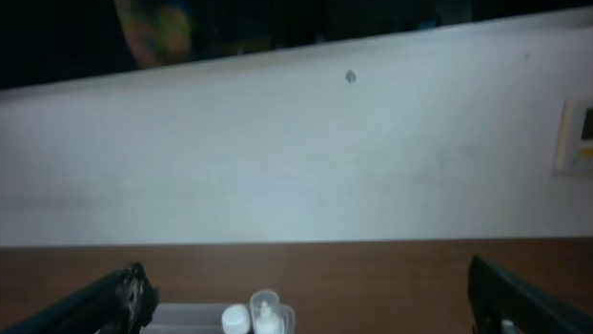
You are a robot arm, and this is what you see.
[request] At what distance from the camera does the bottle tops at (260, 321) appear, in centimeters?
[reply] 32.8 cm.
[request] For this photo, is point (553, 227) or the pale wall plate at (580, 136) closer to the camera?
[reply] The pale wall plate at (580, 136).
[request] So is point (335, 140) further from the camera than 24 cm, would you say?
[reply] Yes.
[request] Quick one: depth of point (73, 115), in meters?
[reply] 0.648 m.
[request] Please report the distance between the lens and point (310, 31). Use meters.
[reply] 0.555 m.
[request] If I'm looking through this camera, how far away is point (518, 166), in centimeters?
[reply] 55.2 cm.
